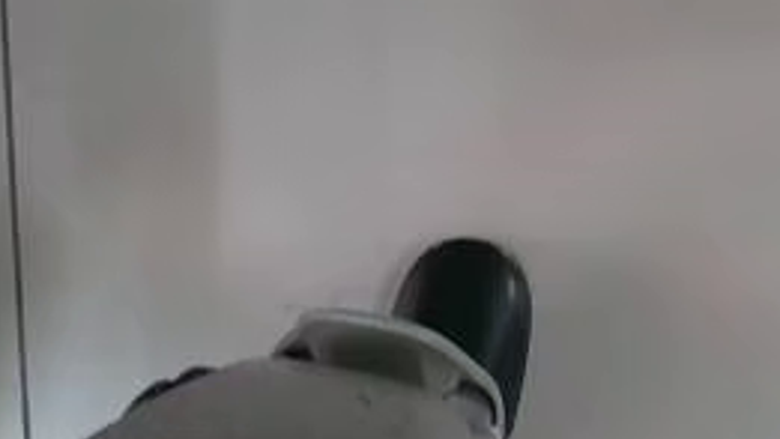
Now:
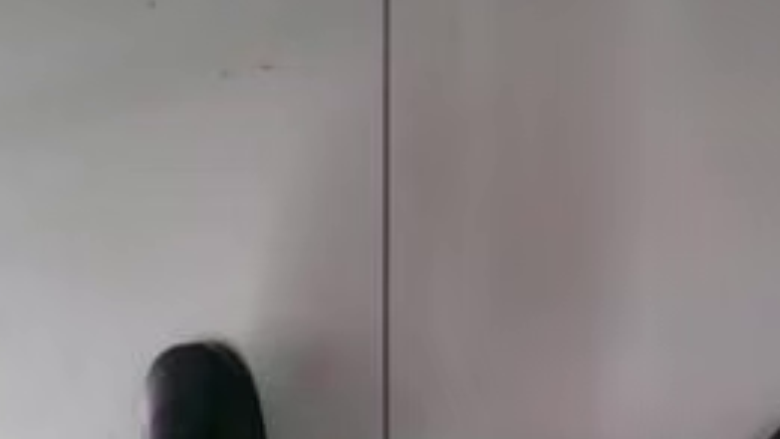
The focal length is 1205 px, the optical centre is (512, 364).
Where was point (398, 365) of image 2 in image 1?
[29, 199]
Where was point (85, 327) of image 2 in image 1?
out of view
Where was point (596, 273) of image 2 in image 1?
[237, 100]
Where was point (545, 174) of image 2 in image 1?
out of view
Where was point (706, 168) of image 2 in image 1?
out of view
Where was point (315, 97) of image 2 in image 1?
out of view
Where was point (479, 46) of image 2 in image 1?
out of view
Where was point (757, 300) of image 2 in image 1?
[400, 128]
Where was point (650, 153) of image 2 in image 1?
out of view
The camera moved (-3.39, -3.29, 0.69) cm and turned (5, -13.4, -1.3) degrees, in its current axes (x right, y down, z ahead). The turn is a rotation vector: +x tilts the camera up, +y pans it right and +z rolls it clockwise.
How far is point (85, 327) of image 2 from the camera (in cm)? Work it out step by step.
Same point in image 1: out of view, so can't triangulate
Depth by eye: about 69.3 cm
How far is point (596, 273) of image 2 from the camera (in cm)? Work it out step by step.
Same point in image 1: (237, 100)
Lens distortion: small
With the camera's turn undone = (237, 100) rotated by (-5, 13.4, 1.3) degrees = (530, 211)
Disparity in x = 530 - 596 = -66 px
Pixels from centre = 530 - 512 = 18 px
Depth = (focal length * move right - pixels from centre * move ahead) / disparity = (1205 * (-3.39) - 18 * 0.69) / (-66) = (-4084.95 - 12.42) / (-66) = -4097.37 / (-66) = 62.1 cm
